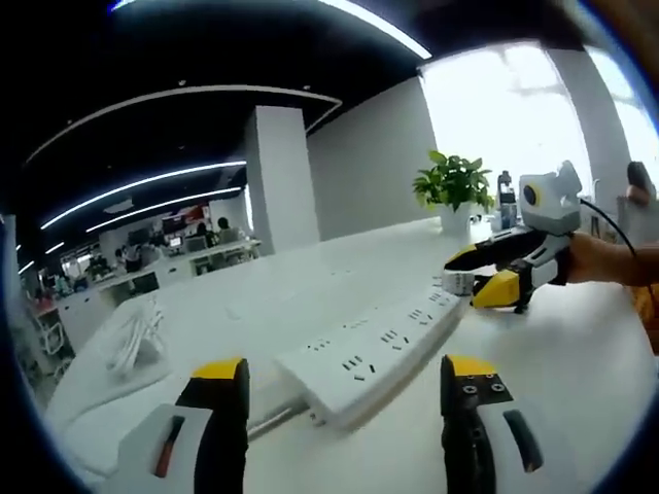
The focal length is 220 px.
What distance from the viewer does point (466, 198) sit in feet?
2.476

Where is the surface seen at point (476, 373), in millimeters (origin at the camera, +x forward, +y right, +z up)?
(80, 66, -55)

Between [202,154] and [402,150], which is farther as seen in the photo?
[202,154]

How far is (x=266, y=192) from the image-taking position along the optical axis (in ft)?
8.871

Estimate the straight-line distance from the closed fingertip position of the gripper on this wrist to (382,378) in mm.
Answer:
53

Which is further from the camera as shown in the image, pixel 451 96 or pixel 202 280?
pixel 451 96

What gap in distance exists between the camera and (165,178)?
346.0 cm

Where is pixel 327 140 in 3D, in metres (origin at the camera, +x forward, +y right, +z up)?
(3.219, -0.191, 1.957)

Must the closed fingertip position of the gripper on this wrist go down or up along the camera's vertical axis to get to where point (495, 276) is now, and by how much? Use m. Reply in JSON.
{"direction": "up", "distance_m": 0.035}

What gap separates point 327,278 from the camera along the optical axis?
481 mm

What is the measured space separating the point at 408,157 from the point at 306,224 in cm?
168.6

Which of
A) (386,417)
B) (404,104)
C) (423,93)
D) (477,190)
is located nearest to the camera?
(386,417)

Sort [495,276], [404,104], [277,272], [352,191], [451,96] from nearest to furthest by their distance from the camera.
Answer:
[495,276] → [277,272] → [451,96] → [404,104] → [352,191]

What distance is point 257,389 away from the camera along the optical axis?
16.7cm

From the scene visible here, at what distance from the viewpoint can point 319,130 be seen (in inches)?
129.31

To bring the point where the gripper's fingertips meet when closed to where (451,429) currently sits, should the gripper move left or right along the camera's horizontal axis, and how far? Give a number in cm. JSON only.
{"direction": "right", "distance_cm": 4.5}

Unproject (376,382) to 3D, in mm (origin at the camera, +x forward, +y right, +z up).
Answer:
(137, 26, -88)

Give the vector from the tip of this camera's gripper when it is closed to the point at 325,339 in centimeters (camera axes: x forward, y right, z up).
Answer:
(6.5, -1.0, -2.2)

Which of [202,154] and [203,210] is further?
[203,210]

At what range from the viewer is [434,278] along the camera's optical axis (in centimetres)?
37.1

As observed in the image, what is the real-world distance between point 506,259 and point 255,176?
10.401 feet

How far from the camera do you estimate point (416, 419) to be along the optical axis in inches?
4.54

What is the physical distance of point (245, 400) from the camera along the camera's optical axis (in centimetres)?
7.5

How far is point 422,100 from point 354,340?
9.101ft

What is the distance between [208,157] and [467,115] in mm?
4538

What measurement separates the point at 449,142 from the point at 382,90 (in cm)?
117.5

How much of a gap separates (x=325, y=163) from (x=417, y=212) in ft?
5.958
